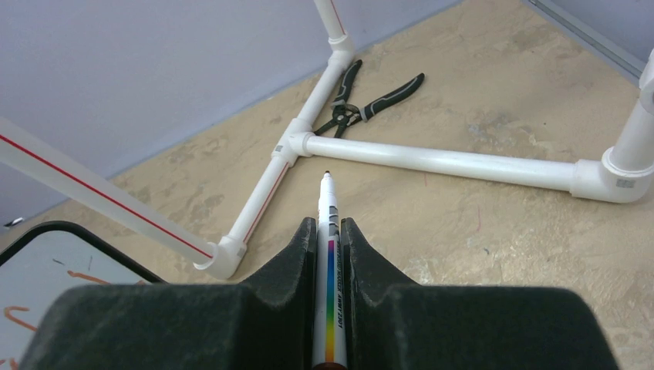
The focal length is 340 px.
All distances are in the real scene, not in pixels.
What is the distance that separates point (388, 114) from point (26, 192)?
0.782 m

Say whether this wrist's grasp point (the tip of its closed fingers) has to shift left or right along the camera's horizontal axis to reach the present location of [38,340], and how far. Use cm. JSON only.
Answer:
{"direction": "left", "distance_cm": 2.6}

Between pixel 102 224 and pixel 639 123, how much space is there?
2.358 feet

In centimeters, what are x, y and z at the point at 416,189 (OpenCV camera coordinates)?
(9.3, -0.1, 37.2)

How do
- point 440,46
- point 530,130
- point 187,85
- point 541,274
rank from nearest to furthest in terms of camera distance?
1. point 541,274
2. point 530,130
3. point 440,46
4. point 187,85

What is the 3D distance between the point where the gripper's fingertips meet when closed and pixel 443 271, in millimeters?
201

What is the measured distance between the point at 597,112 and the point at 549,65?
0.292 ft

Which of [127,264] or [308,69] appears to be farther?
[308,69]

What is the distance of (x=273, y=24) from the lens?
54.0 centimetres

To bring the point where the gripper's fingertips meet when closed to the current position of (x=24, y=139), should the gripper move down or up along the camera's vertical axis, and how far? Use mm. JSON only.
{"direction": "up", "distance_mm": 61}

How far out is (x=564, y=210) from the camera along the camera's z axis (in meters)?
0.299

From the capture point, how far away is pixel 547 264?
281 mm

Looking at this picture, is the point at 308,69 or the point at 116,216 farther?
the point at 308,69

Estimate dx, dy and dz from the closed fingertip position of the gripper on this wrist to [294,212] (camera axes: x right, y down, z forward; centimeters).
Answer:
(-4.7, 0.2, 27.6)

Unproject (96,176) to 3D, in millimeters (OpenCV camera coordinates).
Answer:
(-190, -10, 266)

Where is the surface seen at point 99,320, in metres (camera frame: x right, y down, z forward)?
(-0.023, 0.013, 0.032)

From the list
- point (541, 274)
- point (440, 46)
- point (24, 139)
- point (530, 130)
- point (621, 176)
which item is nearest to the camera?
point (24, 139)

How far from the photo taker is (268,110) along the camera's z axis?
1.879ft

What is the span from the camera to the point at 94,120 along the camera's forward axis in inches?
24.07

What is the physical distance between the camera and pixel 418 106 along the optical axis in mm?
439

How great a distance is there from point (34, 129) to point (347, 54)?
58.2 centimetres

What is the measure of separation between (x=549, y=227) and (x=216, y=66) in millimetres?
545

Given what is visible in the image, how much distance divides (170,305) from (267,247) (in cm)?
38.8

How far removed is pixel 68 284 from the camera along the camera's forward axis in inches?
8.99

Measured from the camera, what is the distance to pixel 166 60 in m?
0.555

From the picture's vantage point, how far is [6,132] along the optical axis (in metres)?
0.216
